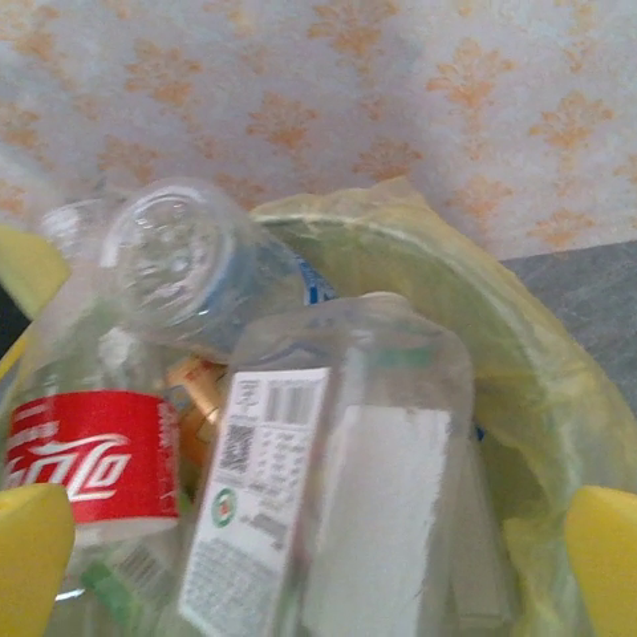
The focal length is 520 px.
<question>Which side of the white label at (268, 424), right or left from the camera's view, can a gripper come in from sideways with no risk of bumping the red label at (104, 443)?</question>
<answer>Right</answer>
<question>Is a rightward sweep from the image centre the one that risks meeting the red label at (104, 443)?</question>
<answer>No</answer>
